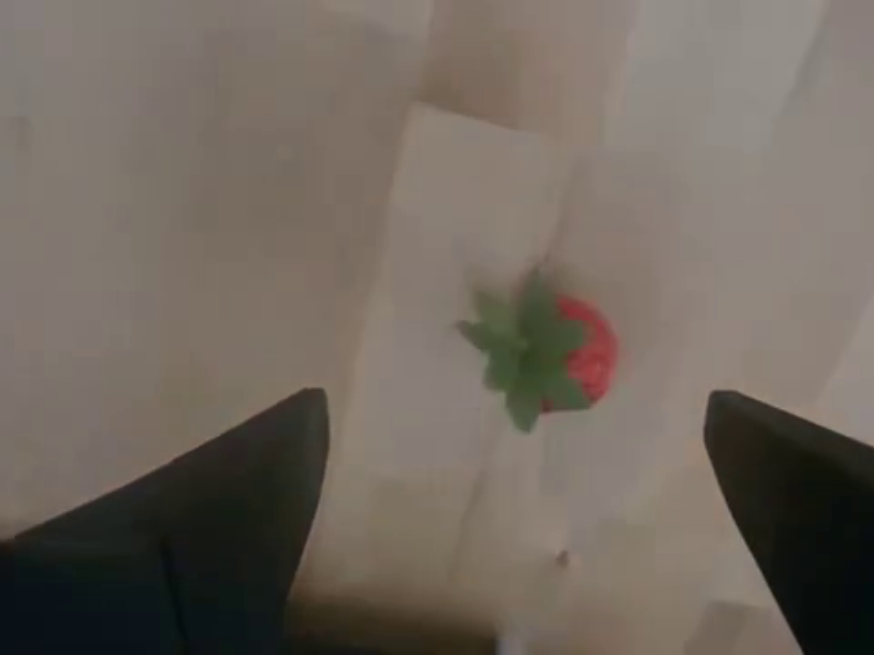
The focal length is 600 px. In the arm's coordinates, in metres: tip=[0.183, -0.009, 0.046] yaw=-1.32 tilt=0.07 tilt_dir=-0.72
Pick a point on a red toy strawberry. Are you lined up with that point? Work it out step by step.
Red toy strawberry: at (543, 335)
Spot straight below the gripper: (478, 324)
Error right in the image ≈ 0.016 m
Error up in the image ≈ 0.002 m
Image right, in the arm's axes = (cos(yaw), sin(yaw)) = (cos(-1.32), sin(-1.32)) = (0.248, -0.969)
Image up, in the arm's axes = (-sin(yaw), cos(yaw)) = (0.969, 0.248)
Move = error right * image right + error up * image up = 0.016 * (0.248, -0.969) + 0.002 * (0.969, 0.248) = (0.006, -0.015) m
New position = tip + move = (0.183, -0.009) + (0.006, -0.015) = (0.189, -0.024) m
Length of the move = sqrt(0.006^2 + (-0.015)^2) = 0.016 m
Lined up (within 0.02 m)? 0.016 < 0.02, so yes
